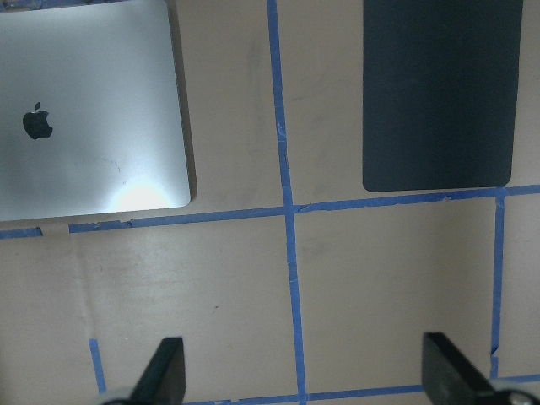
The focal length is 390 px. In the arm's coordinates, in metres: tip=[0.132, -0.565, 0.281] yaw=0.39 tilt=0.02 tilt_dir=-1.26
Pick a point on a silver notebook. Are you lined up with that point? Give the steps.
Silver notebook: pixel (85, 152)
Where the gripper would land: (283, 220)
Offset right in the picture ≈ -0.212 m
Offset up in the picture ≈ 0.082 m
Picture right, in the arm's axes = (cos(yaw), sin(yaw)) = (cos(0.39), sin(0.39)) = (0.925, 0.380)
Picture up, in the arm's axes = (-sin(yaw), cos(yaw)) = (-0.380, 0.925)
Move = offset right · picture right + offset up · picture up = -0.212 · (0.925, 0.380) + 0.082 · (-0.380, 0.925) = (-0.227, -0.005) m
New position = tip + move = (0.132, -0.565) + (-0.227, -0.005) = (-0.095, -0.570) m
Distance to move = √((-0.227)² + (-0.005)²) = 0.227 m
Lined up (within 0.02 m)? 0.227 ≥ 0.02, so no
